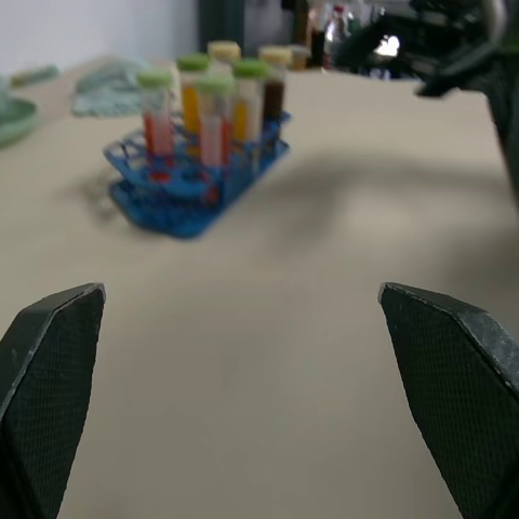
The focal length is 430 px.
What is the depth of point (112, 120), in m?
0.63
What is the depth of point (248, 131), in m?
0.43
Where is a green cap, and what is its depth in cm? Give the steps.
Position in the image: (194, 62)
Edges: (177, 62), (209, 62)
Span in the image = 209 − 177 = 32 px
Actual span ≈ 3.1 cm
Distance = focal length × actual span / span in the image = 430 × 3.1 / 32 = 41.7 cm
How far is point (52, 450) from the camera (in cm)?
6.9
